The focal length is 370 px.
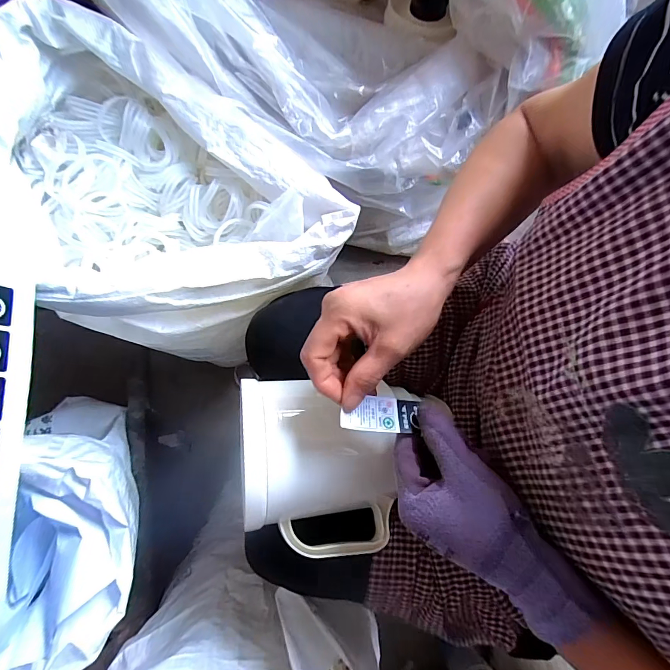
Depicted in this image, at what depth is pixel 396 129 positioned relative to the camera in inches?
17.90

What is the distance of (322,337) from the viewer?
0.827 ft

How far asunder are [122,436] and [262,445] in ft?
1.164

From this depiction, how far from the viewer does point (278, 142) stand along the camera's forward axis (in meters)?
0.417

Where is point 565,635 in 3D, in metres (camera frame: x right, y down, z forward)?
(0.132, 0.171, 0.210)

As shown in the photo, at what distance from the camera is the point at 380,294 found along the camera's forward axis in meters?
0.251

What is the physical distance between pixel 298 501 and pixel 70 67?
1.756 ft

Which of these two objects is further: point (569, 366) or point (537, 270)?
point (537, 270)

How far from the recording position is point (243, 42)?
1.277 ft

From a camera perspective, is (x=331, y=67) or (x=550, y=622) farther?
(x=331, y=67)

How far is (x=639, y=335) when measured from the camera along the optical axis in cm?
17.7

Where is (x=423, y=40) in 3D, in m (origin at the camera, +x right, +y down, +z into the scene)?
(0.128, -0.429, 0.536)

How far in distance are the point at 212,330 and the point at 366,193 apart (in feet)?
0.900

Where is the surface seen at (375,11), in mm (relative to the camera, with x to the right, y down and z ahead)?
(68, -537, 610)

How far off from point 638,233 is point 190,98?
0.424 metres

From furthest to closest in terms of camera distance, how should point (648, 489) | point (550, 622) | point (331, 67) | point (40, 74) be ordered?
point (331, 67)
point (40, 74)
point (550, 622)
point (648, 489)

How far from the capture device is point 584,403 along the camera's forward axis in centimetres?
19.9

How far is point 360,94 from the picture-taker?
1.546 ft

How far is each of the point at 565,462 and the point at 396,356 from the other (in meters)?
0.118

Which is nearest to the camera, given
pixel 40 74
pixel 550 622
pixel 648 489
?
pixel 648 489

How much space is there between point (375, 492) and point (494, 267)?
26.9 centimetres

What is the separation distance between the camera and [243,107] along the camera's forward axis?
16.05 inches
